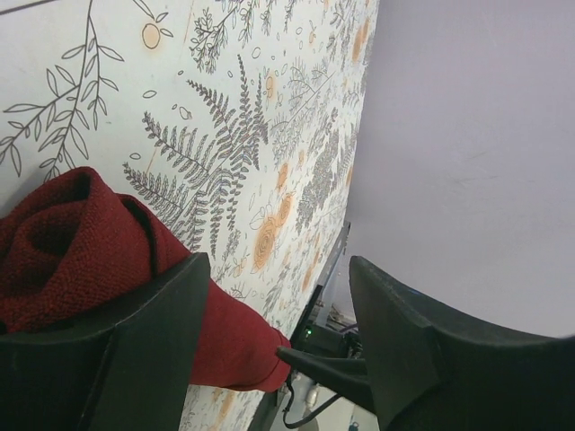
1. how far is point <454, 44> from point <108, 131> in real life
54.7 cm
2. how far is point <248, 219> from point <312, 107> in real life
13.1 cm
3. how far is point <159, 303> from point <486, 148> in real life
61.1 cm
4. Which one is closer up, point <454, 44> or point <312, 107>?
point <312, 107>
